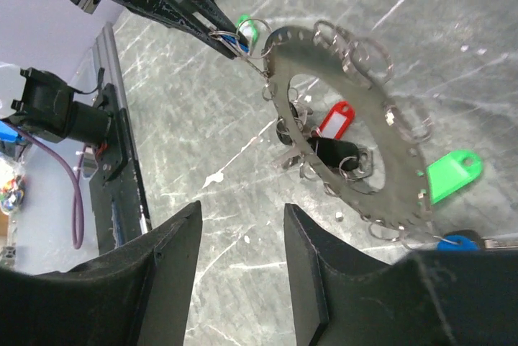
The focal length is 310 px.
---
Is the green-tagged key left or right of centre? Right.
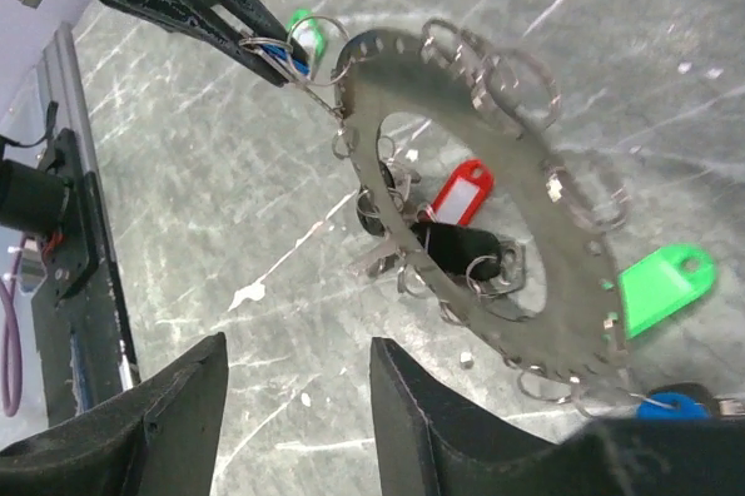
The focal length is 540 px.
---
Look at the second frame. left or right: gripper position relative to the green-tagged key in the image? Left.
